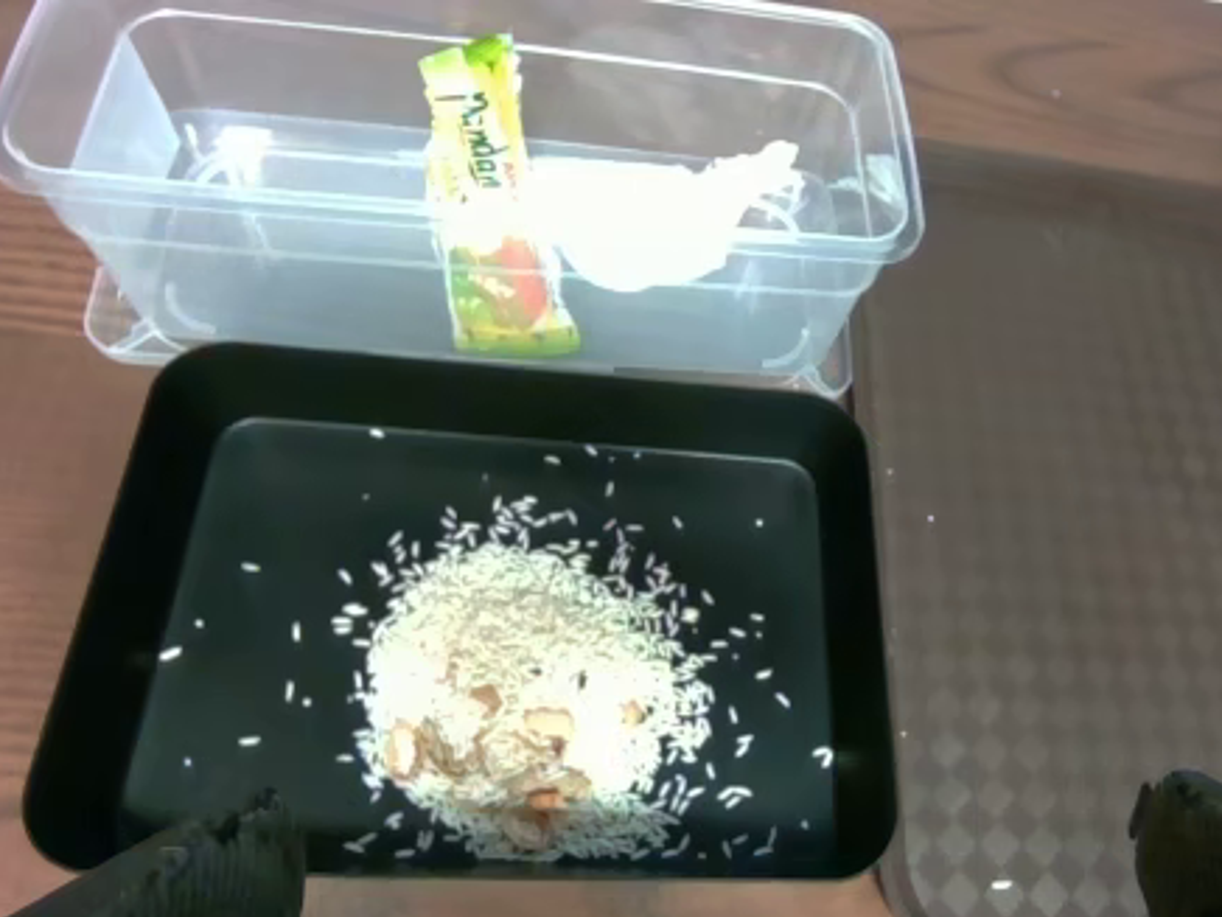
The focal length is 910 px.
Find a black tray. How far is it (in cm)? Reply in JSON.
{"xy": [306, 452], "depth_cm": 36.6}
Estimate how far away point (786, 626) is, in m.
0.369
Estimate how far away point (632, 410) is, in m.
0.376
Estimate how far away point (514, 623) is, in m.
0.341
